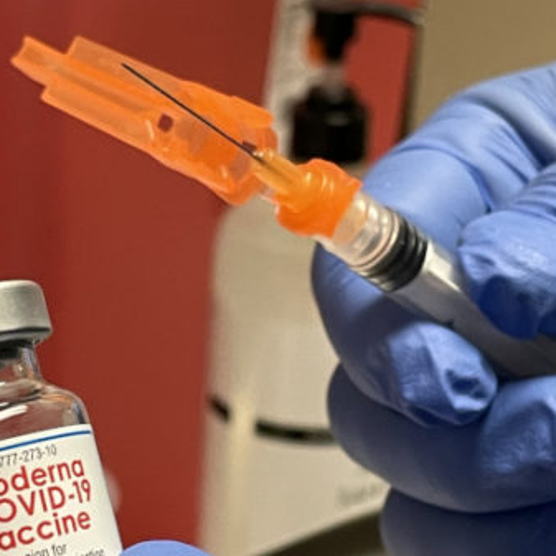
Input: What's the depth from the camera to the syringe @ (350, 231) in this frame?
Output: 9.7 inches.
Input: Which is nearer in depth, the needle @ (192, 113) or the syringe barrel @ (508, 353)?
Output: The needle.
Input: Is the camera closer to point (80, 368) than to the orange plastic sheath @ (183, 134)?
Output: No.
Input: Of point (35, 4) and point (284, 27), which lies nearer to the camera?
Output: Point (35, 4).
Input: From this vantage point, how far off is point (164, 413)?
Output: 13.8 inches.
